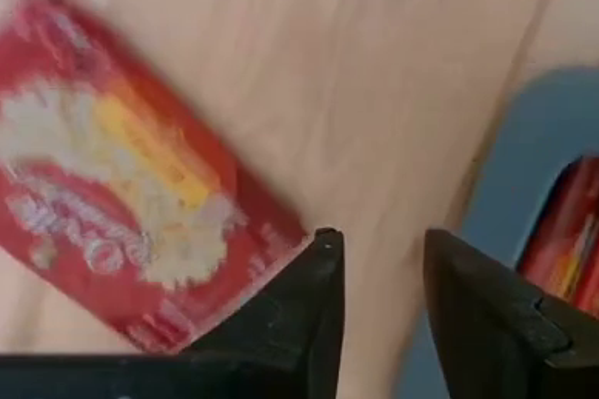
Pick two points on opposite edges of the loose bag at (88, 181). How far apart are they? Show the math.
True size ≈ 10.5 cm
Edges: (16, 257), (174, 93)
Apparent size = √((174 − 16)² + (257 − 93)²) = 228 px
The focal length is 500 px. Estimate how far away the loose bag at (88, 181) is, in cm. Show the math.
Distance = focal length × true size / apparent size = 500 × 10.5 / 228 = 23.0 cm
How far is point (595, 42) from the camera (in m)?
0.257
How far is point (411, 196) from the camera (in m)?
0.265
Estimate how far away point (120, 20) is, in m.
0.216
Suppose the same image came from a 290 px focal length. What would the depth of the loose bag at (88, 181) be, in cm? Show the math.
Distance = focal length × true size / apparent size = 290 × 10.5 / 228 = 13.4 cm
